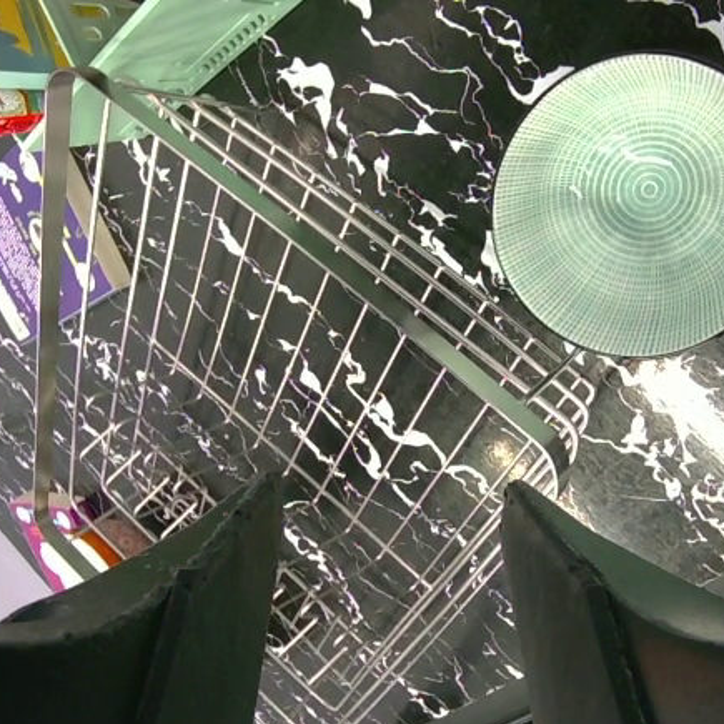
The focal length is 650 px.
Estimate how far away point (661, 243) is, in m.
0.249
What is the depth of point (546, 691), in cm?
10.5
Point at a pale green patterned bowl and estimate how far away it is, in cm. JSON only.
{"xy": [644, 215], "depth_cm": 24.9}
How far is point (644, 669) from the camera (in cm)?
6.4
